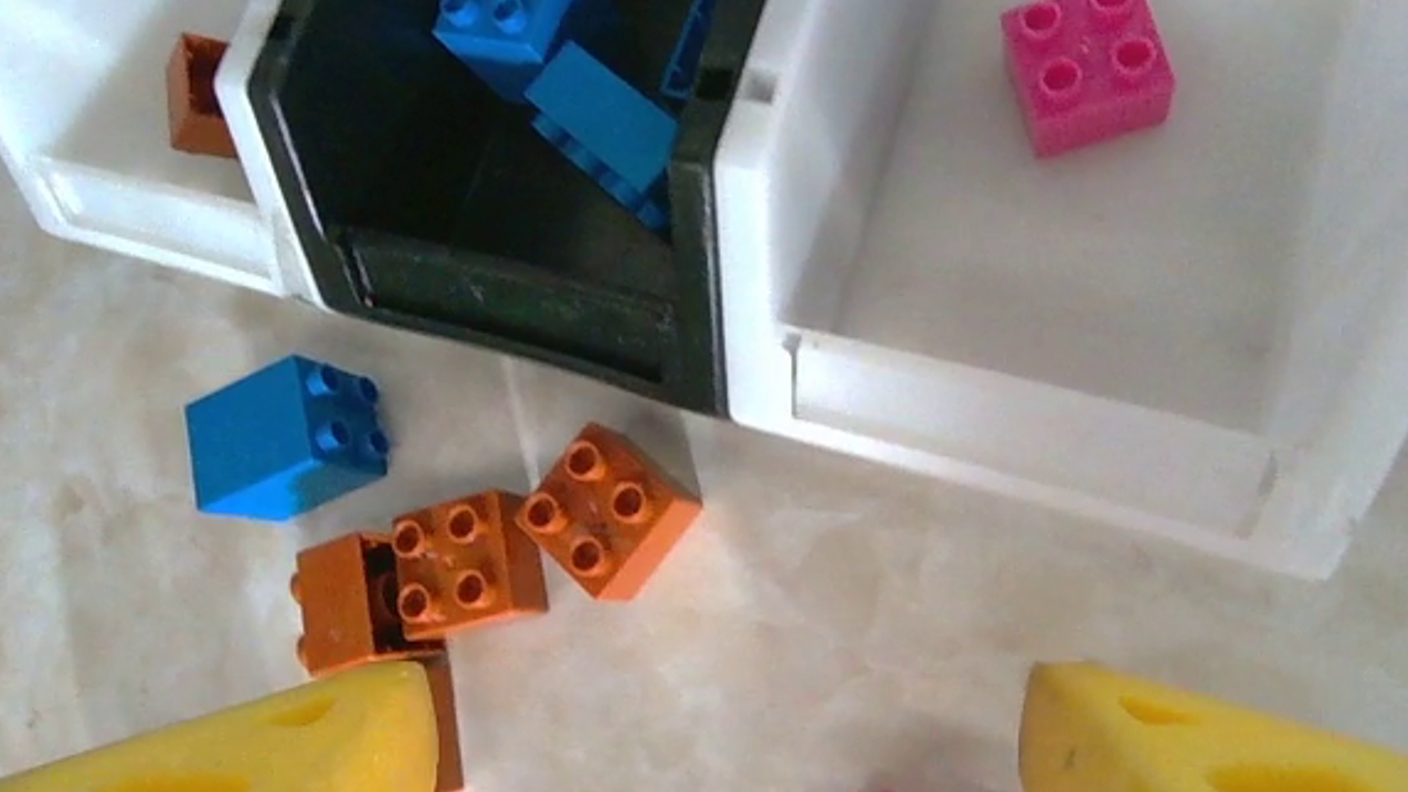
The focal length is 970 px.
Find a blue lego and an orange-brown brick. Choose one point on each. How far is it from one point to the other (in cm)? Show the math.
Blue lego: pixel (287, 440), depth ≈ 25.4 cm
Orange-brown brick: pixel (605, 514), depth ≈ 23.4 cm
Difference in the image plane ≈ 8.8 cm
Depth difference = 25.4 - 23.4 = 2.0 cm
Straight-line distance = √(difference in the image plane² + depth difference²) = √(8.8² + 2.0²) = 9.0 cm
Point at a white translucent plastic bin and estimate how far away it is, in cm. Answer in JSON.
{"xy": [1184, 329], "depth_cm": 22.0}
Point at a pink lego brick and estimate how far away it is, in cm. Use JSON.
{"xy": [1093, 77], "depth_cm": 21.9}
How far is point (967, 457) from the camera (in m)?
0.196
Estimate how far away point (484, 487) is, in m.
0.268
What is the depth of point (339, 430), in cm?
26.2
